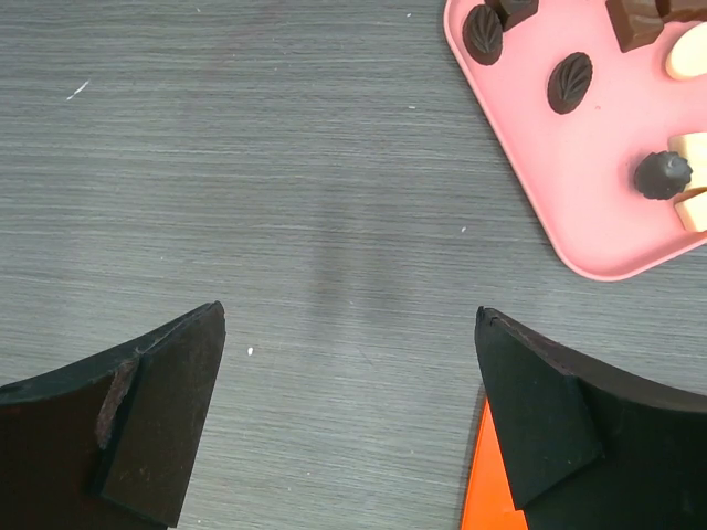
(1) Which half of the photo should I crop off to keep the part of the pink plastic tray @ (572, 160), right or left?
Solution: Left
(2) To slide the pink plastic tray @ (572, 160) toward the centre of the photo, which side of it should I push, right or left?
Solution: Right
